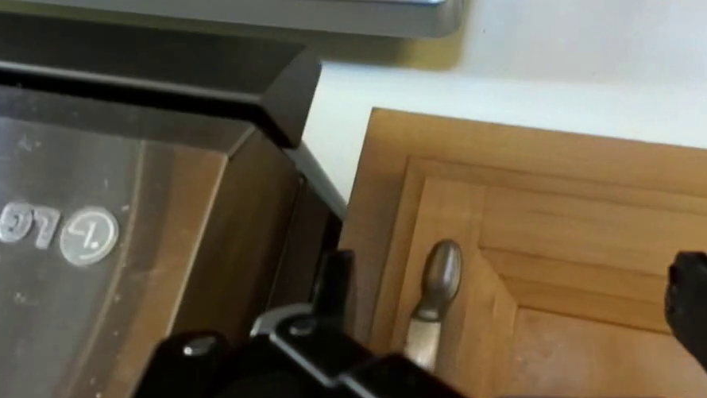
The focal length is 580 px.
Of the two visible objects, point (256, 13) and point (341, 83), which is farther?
point (341, 83)

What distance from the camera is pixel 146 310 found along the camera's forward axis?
0.167 m

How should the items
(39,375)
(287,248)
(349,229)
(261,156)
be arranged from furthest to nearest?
(349,229), (287,248), (261,156), (39,375)

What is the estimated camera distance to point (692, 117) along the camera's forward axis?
0.560 metres

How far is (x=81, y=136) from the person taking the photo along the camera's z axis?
192 mm

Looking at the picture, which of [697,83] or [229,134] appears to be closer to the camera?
[229,134]

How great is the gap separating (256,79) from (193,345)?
116 mm

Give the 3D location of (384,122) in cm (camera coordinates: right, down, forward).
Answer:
(1.5, -3.7, 28.5)

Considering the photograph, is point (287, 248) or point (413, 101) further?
point (413, 101)

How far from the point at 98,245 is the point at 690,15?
25.03 inches

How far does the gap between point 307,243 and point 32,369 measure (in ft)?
0.343

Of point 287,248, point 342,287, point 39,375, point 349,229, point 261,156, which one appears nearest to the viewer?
point 342,287

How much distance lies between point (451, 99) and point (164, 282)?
50.1cm

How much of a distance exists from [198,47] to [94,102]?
0.135 feet

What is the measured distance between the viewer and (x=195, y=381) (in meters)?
0.099

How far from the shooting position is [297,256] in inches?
9.20

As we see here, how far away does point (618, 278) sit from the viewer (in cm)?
22.1

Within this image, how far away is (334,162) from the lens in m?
0.629

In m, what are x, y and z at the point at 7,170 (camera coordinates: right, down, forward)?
(-0.107, -0.009, 0.193)

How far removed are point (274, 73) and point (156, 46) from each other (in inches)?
1.99

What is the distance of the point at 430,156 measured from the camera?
0.270m

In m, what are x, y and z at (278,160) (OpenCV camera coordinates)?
(-0.026, -0.013, 0.208)

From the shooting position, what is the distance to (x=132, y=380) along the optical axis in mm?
161
